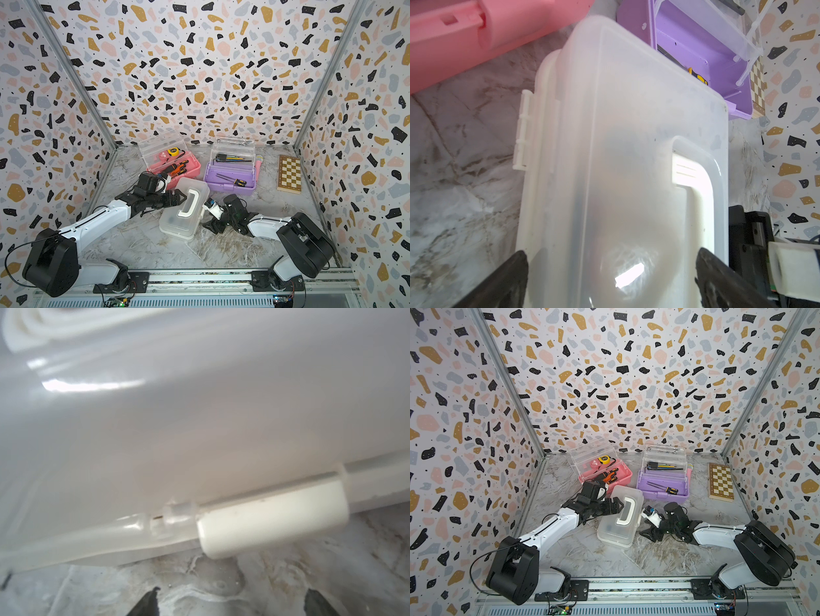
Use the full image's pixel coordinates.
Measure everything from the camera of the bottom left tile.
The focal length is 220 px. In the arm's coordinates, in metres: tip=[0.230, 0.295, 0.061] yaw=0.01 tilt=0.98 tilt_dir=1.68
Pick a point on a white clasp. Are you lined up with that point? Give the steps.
White clasp: at (273, 520)
Where the gripper would land, going straight down: (245, 605)
Error right in the picture ~ 0.018 m
Error up in the picture ~ 0.020 m
Picture right, in the arm's axes = (cos(yaw), sin(yaw)) = (cos(0.01), sin(0.01)) = (1.000, 0.010)
Picture up, in the arm's axes = (-sin(yaw), cos(yaw)) = (-0.010, 1.000)
Move = error right * picture right + error up * picture up = 0.018 * (1.000, 0.010) + 0.020 * (-0.010, 1.000) = (0.018, 0.020) m
Goal = tip + move = (0.230, 0.295) + (0.018, 0.020) = (0.248, 0.315) m
Distance to move = sqrt(0.018**2 + 0.020**2) = 0.027 m
Lined up (within 0.02 m)? 0.027 >= 0.02, so no
